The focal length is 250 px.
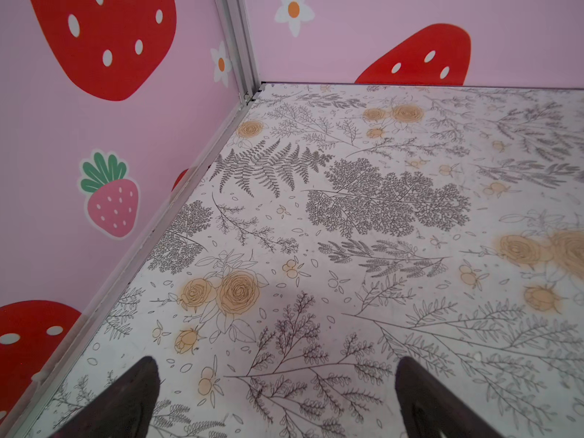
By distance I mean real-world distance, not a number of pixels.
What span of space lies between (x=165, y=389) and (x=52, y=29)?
0.30 m

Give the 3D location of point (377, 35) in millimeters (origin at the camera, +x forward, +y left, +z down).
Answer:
(328, -111, -223)

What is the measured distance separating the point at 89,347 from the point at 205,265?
12.0 centimetres

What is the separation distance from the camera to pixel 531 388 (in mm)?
154

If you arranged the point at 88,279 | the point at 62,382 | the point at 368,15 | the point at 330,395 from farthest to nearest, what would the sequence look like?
the point at 368,15 → the point at 88,279 → the point at 62,382 → the point at 330,395

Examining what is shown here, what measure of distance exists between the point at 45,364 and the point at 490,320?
14.53 inches

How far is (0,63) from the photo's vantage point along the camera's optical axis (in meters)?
0.18

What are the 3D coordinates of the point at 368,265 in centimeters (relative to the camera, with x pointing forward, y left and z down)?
(21.3, -6.5, 3.8)

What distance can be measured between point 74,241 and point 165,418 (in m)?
0.19

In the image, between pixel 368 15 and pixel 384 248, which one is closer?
pixel 384 248

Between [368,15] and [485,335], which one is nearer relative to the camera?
[485,335]

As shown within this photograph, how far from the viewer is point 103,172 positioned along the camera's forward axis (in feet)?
0.87

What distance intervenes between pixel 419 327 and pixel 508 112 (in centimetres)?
27.1

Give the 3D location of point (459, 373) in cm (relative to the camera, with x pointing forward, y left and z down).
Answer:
(16.2, -10.9, 9.4)

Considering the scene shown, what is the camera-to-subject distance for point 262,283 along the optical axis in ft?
0.71

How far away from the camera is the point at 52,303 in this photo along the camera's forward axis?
0.753 ft

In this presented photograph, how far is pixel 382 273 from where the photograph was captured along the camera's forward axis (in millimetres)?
207

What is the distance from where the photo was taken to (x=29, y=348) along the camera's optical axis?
0.21m

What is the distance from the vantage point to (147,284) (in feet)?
0.78

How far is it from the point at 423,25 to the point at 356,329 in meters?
0.34

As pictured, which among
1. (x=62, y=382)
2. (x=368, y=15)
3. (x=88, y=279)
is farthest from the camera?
(x=368, y=15)

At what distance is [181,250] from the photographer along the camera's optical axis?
0.26m

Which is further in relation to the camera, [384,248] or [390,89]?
[390,89]
